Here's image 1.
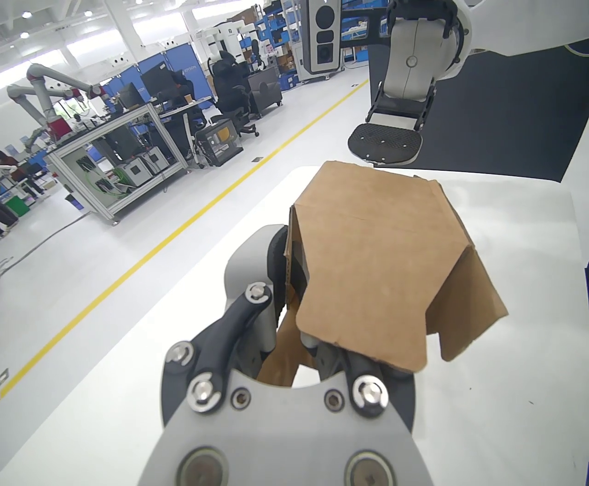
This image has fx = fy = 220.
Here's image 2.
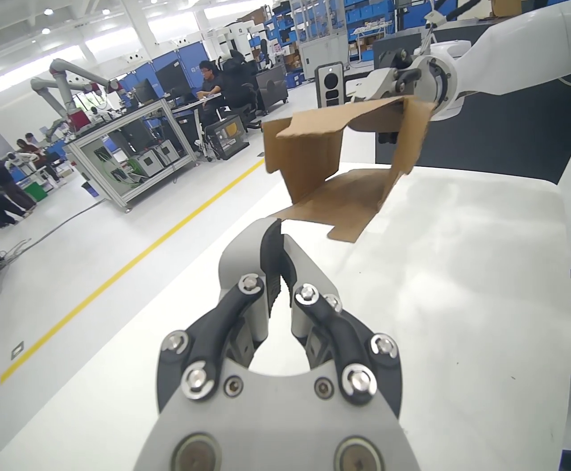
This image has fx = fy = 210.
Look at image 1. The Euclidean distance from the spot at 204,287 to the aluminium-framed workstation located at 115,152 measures 11 feet.
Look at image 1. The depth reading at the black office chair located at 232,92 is 10 feet.
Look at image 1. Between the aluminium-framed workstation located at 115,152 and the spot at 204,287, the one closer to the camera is the spot at 204,287.
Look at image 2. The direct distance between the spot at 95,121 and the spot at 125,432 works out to 10 feet.
